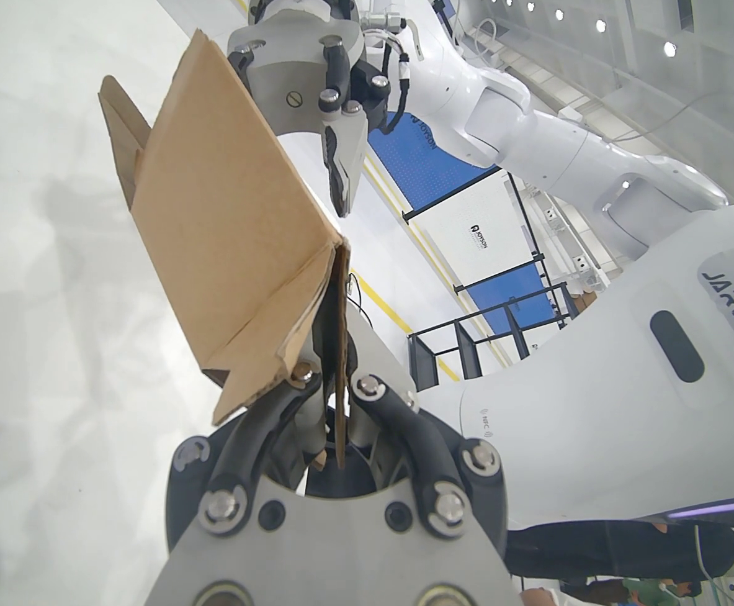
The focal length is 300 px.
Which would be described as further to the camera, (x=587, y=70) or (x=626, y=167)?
(x=587, y=70)

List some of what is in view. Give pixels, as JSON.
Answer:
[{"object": "carton", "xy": [219, 221]}]

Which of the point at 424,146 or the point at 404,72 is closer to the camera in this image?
the point at 404,72

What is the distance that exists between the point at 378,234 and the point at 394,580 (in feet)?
8.739

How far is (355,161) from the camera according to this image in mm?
121

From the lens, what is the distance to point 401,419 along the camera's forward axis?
8.0cm

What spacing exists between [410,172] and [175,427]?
125.83 inches

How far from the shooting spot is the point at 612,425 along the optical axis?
0.297 m

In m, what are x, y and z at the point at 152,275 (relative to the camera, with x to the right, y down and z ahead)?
(-0.221, -0.028, 0.282)

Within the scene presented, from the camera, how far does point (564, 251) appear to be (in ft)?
13.998

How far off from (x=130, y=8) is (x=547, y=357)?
76.8 centimetres

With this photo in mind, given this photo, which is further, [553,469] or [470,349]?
[470,349]

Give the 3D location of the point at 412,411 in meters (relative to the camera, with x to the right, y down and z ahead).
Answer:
(0.013, 0.030, 0.084)

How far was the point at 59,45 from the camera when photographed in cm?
25.8

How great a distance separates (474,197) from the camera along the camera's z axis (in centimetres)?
326.7

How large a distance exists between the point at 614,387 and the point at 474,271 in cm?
380.6

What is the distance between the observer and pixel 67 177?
0.780 ft

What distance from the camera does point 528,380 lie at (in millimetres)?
406
